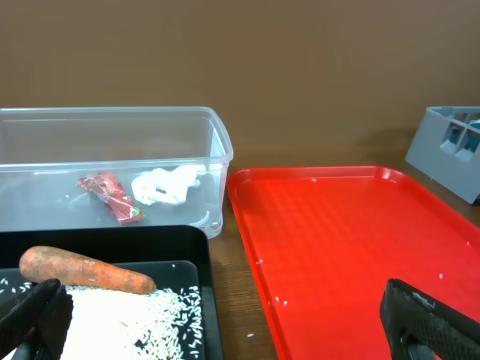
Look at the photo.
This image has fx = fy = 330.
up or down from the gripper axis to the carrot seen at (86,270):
down
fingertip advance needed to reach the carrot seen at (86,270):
0.160 m
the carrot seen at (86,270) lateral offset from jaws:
left 0.129 m
